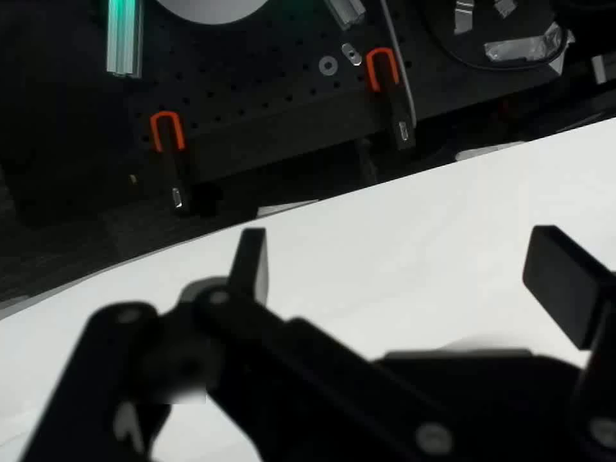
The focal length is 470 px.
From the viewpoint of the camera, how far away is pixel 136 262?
1.364ft

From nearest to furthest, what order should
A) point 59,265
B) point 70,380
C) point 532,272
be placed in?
1. point 70,380
2. point 532,272
3. point 59,265

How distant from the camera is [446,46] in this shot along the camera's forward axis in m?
0.44

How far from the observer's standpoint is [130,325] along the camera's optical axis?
4.02 inches

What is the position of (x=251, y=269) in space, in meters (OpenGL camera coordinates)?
(-0.015, -0.010, -0.127)

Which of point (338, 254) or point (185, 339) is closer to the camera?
point (185, 339)

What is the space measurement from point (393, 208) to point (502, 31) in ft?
0.65

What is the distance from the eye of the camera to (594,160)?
399 mm

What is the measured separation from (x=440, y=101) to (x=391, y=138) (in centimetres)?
5.8

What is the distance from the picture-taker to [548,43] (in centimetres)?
43.5

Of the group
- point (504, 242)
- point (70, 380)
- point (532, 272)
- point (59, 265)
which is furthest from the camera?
point (59, 265)

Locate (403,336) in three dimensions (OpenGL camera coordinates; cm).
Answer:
(8.5, -9.4, -41.4)

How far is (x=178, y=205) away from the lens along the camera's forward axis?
46.4 centimetres

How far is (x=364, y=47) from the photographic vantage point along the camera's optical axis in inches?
17.55

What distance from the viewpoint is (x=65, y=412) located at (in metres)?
0.08

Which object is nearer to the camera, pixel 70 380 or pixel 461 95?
pixel 70 380

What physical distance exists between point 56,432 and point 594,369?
89mm

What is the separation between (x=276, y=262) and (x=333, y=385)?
0.34 m

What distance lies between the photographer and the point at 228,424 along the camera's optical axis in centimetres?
42.3

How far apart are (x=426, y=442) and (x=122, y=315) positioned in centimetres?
7.2

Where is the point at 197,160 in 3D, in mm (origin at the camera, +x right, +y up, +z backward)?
(-108, 70, -469)

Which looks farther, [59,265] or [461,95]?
[59,265]

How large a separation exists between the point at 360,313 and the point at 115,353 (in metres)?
0.34
